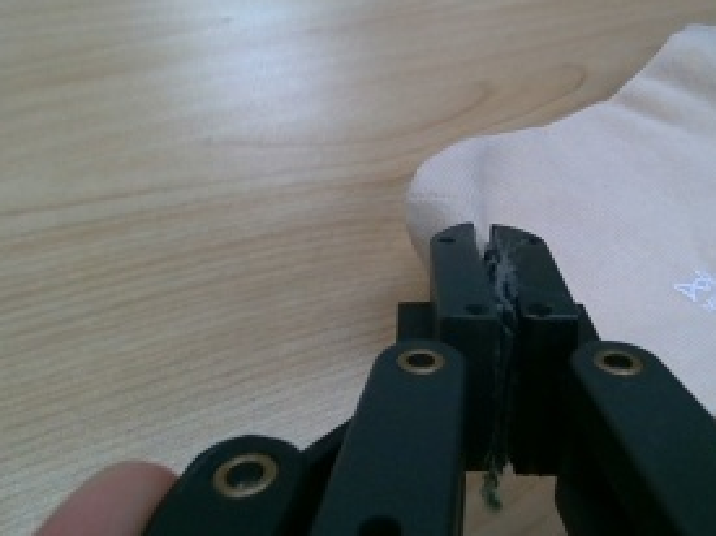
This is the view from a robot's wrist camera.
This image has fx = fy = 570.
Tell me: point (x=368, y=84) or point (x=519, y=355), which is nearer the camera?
point (x=519, y=355)
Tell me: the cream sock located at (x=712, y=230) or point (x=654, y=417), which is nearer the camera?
point (x=654, y=417)
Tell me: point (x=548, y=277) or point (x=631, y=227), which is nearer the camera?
point (x=548, y=277)
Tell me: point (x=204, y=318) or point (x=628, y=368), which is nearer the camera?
point (x=628, y=368)
